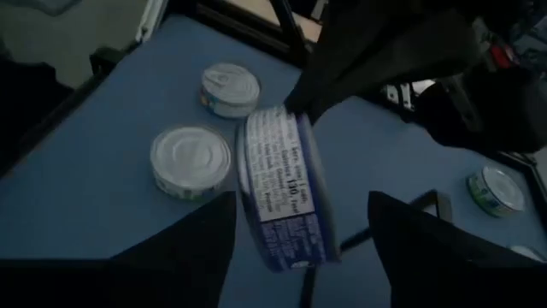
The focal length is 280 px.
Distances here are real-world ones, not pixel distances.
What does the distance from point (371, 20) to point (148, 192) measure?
0.265 m

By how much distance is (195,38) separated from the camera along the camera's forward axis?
456mm

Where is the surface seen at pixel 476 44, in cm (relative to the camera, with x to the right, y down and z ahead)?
(9.3, -5.1, 12.8)

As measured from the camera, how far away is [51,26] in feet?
1.240

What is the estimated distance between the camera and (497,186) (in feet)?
1.454

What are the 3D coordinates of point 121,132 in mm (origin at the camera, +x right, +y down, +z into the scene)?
(-179, -27, 322)

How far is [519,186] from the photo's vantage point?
51.2cm

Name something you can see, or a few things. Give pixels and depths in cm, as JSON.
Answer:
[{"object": "tin", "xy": [278, 192], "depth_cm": 10.9}]

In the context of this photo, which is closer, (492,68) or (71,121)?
(492,68)

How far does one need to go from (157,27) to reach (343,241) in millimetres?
415

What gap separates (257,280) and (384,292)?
151 millimetres

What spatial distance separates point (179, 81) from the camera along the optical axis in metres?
0.393

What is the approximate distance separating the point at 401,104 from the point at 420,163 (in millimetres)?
112

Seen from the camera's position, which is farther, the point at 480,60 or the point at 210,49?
the point at 210,49

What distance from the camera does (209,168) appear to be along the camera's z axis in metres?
0.297

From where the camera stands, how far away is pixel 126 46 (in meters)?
0.398

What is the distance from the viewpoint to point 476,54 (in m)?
0.130

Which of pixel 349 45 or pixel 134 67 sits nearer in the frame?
pixel 349 45
